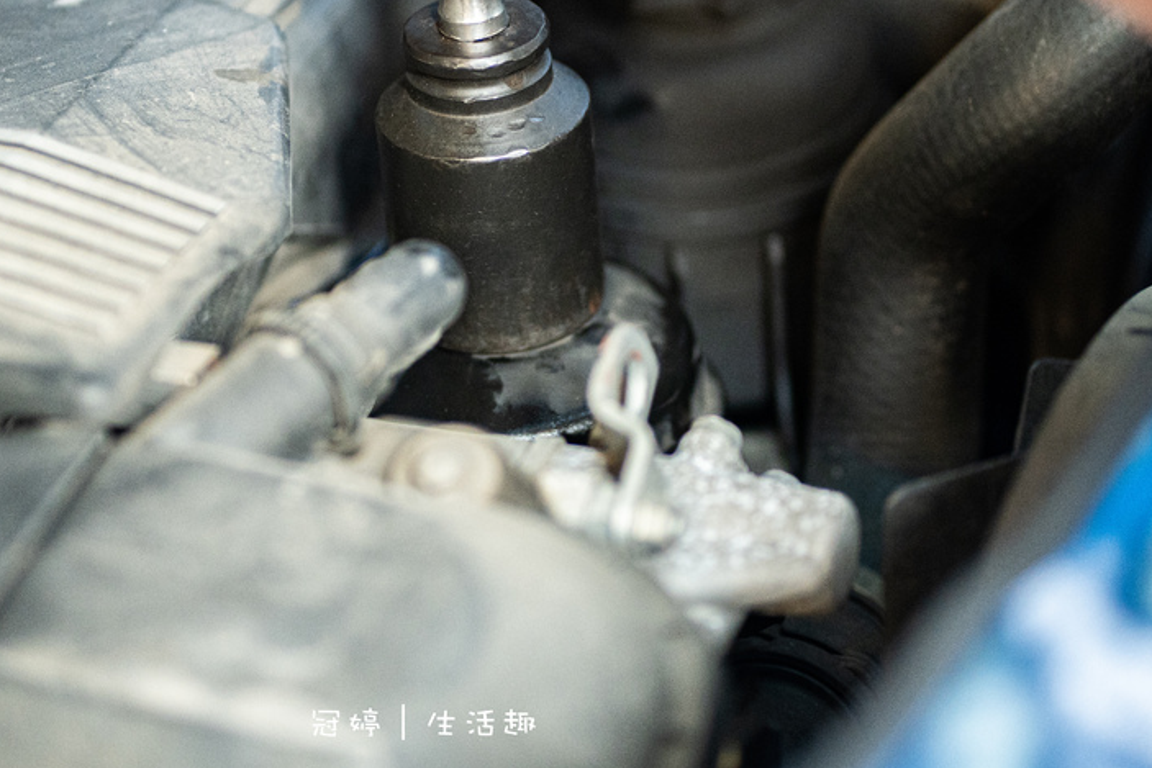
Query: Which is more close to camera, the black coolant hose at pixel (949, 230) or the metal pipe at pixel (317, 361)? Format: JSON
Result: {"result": "metal pipe"}
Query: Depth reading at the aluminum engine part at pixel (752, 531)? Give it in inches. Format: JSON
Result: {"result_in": 18}
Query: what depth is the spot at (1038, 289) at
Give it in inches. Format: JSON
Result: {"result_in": 29}
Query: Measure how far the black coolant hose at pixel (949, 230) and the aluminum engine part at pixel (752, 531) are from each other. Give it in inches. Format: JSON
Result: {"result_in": 7}
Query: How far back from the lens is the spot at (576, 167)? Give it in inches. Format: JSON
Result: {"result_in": 22}
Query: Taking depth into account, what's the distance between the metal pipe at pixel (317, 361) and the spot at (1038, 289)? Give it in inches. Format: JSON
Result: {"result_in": 14}
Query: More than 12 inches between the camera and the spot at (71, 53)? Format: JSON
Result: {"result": true}
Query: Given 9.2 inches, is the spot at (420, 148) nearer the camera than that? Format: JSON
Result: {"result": false}
